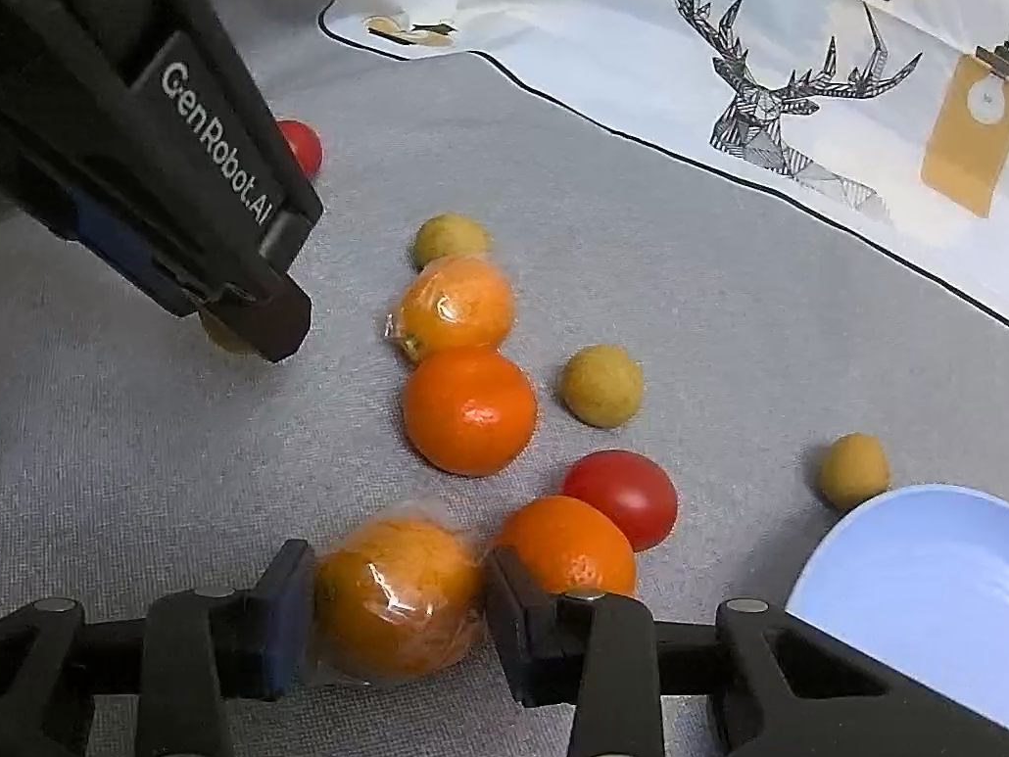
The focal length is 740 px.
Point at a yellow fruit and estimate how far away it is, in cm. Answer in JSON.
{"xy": [601, 384], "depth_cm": 22.4}
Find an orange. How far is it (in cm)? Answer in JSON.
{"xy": [470, 410], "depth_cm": 20.0}
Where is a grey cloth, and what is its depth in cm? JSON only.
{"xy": [8, 433], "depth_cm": 20.0}
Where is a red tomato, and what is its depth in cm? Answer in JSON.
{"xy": [629, 486], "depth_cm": 19.3}
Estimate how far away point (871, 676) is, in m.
0.068
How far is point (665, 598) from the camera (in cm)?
19.3
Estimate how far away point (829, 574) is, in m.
0.182
